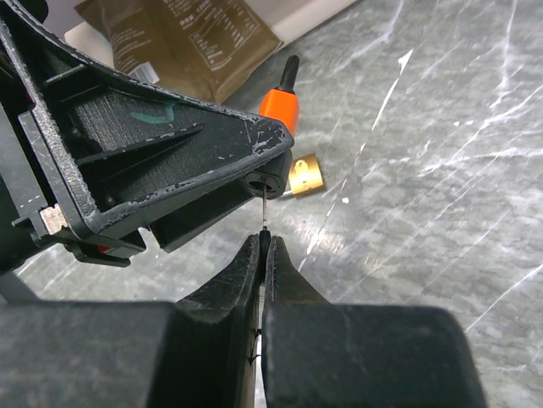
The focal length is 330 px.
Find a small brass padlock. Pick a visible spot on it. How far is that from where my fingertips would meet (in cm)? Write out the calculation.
Where the fingertips would meet: pixel (265, 243), depth ≈ 14.9 cm
Small brass padlock: pixel (305, 173), depth ≈ 32.1 cm
Forward = object depth - fingertip depth = 32.1 - 14.9 = 17.2 cm
Right of the fingertips ≈ 3.2 cm
Down from the fingertips ≈ -4.6 cm
Distance = sqrt(forward^2 + right^2 + down^2) = sqrt(17.2^2 + 3.2^2 + (-4.6)^2) = 18.1 cm
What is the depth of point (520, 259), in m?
0.249
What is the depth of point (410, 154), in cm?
30.5
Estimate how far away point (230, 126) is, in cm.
13.7
